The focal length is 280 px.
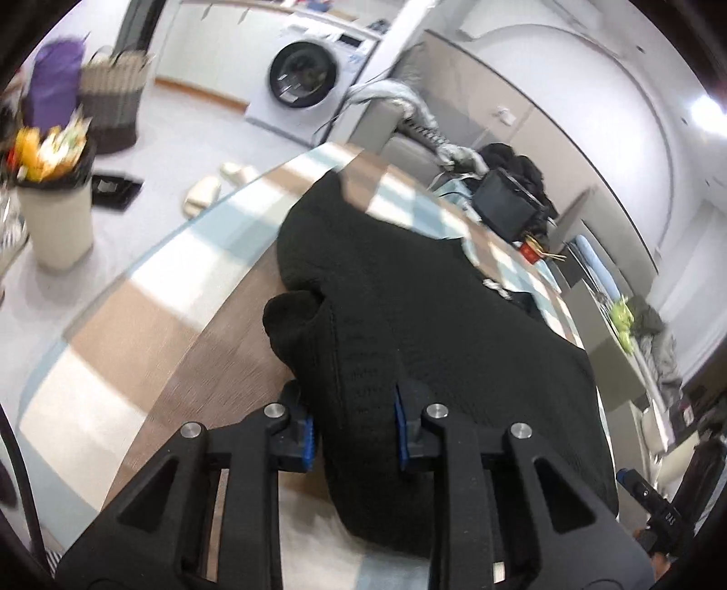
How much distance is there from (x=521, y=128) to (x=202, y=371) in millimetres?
3077

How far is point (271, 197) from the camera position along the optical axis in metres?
0.301

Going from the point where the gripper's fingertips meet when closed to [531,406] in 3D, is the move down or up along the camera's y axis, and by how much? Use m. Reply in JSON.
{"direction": "down", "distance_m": 0.095}

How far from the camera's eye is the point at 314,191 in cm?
27.4

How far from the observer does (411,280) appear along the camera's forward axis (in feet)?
0.920

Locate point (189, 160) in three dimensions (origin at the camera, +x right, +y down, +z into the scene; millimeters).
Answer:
(-860, -643, 1149)

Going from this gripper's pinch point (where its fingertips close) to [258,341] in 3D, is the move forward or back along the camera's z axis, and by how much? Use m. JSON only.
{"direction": "forward", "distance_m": 0.053}

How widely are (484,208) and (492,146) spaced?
1518mm

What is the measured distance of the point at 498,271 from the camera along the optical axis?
48.6cm

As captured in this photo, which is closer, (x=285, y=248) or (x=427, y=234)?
(x=285, y=248)

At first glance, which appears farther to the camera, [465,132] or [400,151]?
[465,132]

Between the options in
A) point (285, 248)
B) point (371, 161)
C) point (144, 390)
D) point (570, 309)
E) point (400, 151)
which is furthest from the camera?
point (400, 151)

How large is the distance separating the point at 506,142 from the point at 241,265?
291.2cm

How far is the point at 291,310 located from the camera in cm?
14.4

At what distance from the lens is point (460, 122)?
84.89 inches

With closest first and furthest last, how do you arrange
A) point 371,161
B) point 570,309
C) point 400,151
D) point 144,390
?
point 144,390 → point 371,161 → point 570,309 → point 400,151

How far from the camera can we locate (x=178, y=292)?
0.176 metres

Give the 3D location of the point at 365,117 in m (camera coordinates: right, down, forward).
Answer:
(0.052, -1.006, 1.467)

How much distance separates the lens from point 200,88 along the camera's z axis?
174.9 centimetres

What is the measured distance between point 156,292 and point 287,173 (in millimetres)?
248

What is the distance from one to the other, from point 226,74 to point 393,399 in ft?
8.716

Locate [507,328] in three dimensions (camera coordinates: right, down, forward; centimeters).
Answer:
(19.4, 5.6, 31.9)

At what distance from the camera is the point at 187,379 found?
14.3 cm

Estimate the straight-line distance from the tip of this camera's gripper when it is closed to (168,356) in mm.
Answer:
121

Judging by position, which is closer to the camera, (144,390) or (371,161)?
(144,390)

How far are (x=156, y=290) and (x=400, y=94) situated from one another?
1694 mm

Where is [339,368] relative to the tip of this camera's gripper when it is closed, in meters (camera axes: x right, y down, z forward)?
(-0.006, -0.006, -0.038)
